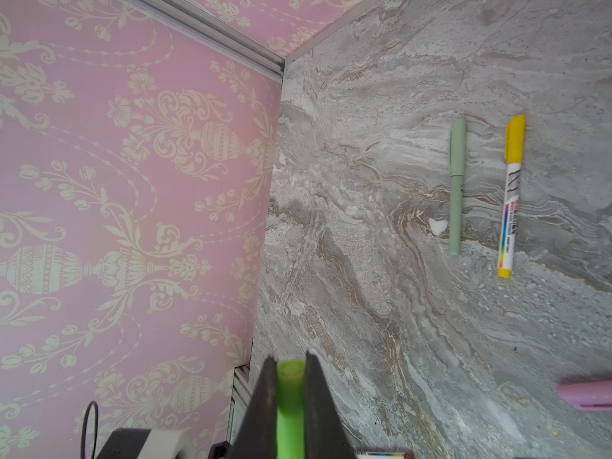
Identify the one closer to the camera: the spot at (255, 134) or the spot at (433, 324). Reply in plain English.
Between the spot at (255, 134) and the spot at (433, 324), the one that comes first in depth is the spot at (433, 324).
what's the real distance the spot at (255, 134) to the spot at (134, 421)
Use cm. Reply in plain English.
Going straight from the spot at (255, 134) to the spot at (134, 421) covers 65.7 cm.
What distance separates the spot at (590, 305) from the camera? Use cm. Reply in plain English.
The spot at (590, 305) is at a depth of 21.9 cm.
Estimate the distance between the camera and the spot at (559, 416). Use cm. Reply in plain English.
The spot at (559, 416) sits 22.7 cm from the camera.
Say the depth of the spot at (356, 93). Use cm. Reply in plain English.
Relative to the camera, the spot at (356, 93) sits at a depth of 41.8 cm.
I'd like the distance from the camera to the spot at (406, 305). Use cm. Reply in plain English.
In this image, the depth of the spot at (406, 305) is roughly 33.1 cm.
